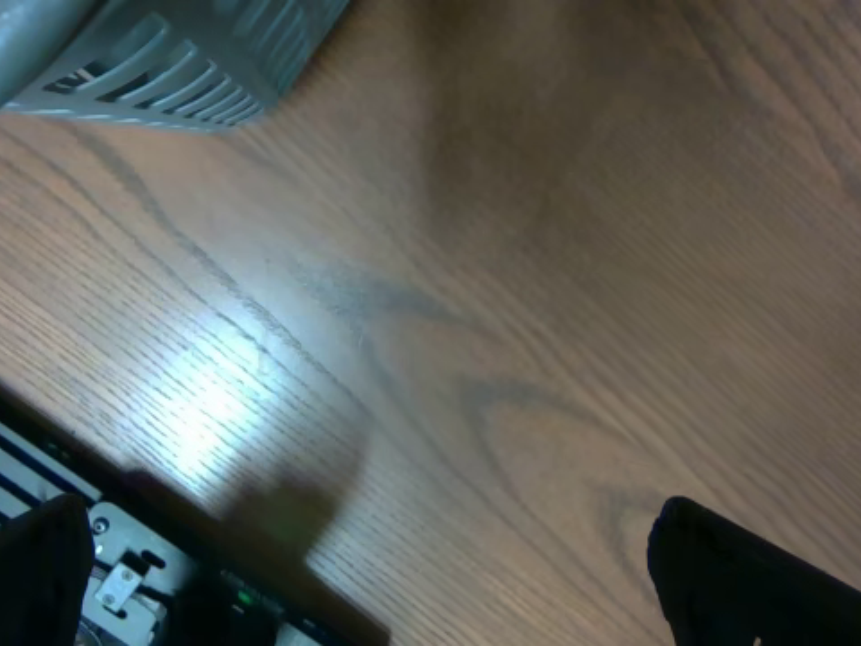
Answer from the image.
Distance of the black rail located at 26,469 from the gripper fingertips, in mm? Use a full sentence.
The gap between the jaw tips and the black rail located at 26,469 is about 315 millimeters.
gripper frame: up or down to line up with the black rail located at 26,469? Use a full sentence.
To aim directly at the black rail located at 26,469, the end effector must shift, in its own frame, down.
